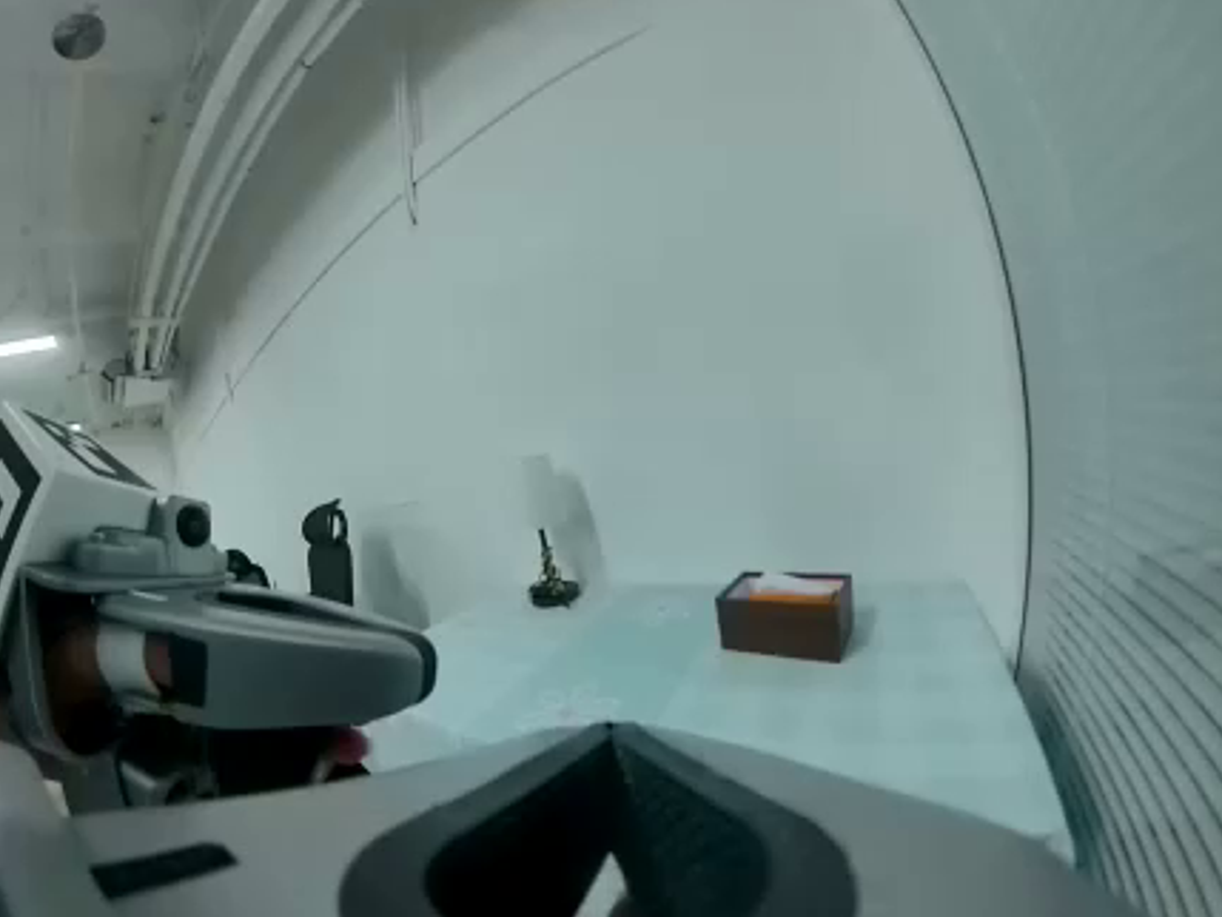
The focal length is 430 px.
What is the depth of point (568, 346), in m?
1.043
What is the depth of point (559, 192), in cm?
96.0
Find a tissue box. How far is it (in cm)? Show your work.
Location: (787, 613)
Edge pixels: (719, 617), (853, 617)
Span in the image = 853 - 719 = 134 px
Actual span ~ 20.9 cm
Depth = focal length * actual span / span in the image = 430 * 20.9 / 134 = 67.1 cm
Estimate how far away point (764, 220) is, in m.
0.772
